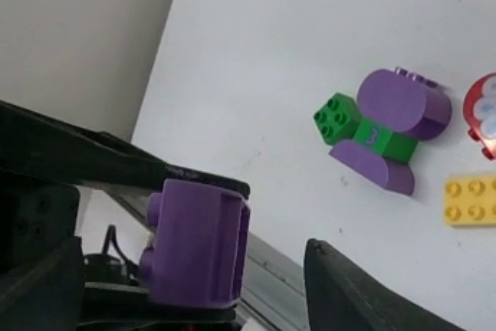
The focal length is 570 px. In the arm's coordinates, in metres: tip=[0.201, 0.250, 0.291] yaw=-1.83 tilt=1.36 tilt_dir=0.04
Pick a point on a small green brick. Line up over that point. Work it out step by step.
Small green brick: pixel (397, 147)
Spot straight below the gripper: (197, 253)
Offset right in the image ≈ -0.108 m (measured in the arm's xy plane; from this camera angle, the point appears right of the landing spot)
Offset up in the image ≈ 0.125 m
Image right, in the arm's axes = (cos(yaw), sin(yaw)) = (cos(-1.83), sin(-1.83)) = (-0.256, -0.967)
Image up, in the arm's axes = (-sin(yaw), cos(yaw)) = (0.967, -0.256)
Move = offset right × image right + offset up × image up = -0.108 × (-0.256, -0.967) + 0.125 × (0.967, -0.256) = (0.149, 0.072) m
New position = tip + move = (0.201, 0.250) + (0.149, 0.072) = (0.350, 0.322) m
Distance to move = √(0.149² + 0.072²) = 0.165 m
Lined up before the move (within 0.02 m)? 0.165 ≥ 0.02, so no
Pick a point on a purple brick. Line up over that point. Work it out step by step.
Purple brick: pixel (404, 101)
Spot straight below the gripper: (197, 253)
Offset right in the image ≈ -0.090 m (measured in the arm's xy plane; from this camera angle, the point appears right of the landing spot)
Offset up in the image ≈ 0.151 m
Image right, in the arm's axes = (cos(yaw), sin(yaw)) = (cos(-1.83), sin(-1.83)) = (-0.256, -0.967)
Image up, in the arm's axes = (-sin(yaw), cos(yaw)) = (0.967, -0.256)
Move = offset right × image right + offset up × image up = -0.090 × (-0.256, -0.967) + 0.151 × (0.967, -0.256) = (0.169, 0.048) m
New position = tip + move = (0.201, 0.250) + (0.169, 0.048) = (0.370, 0.298) m
Distance to move = √(0.169² + 0.048²) = 0.176 m
Lined up before the move (within 0.02 m)? 0.176 ≥ 0.02, so no
